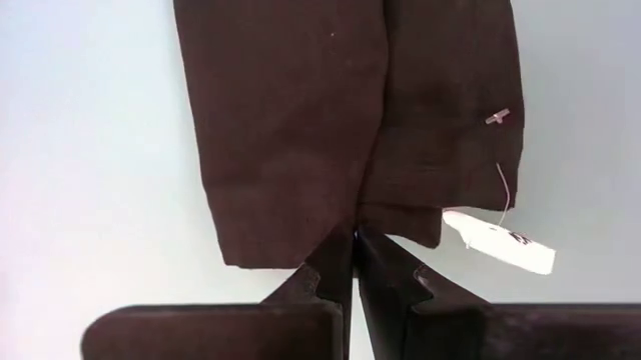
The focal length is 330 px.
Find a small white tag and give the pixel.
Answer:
[498, 243]

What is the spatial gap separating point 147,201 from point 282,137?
106 millimetres

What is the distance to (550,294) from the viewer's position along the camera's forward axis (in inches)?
6.64

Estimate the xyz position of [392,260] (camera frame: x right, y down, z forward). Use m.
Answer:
(0.016, 0.019, 0.077)

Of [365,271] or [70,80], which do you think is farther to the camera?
[70,80]

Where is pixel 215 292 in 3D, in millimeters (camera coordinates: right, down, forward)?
(-69, 71, 206)

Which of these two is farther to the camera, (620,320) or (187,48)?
(187,48)

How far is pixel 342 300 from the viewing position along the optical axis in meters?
0.060

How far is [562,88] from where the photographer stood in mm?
148

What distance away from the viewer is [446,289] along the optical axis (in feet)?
0.205

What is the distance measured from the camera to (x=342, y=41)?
0.146 metres

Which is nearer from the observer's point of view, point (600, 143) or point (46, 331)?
point (600, 143)

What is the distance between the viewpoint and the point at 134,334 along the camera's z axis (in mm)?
36

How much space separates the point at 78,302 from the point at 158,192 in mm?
111

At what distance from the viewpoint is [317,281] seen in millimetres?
66

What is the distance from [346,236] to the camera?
0.093 meters

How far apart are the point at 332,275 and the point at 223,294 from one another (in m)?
0.159

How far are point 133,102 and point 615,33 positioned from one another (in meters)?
0.244
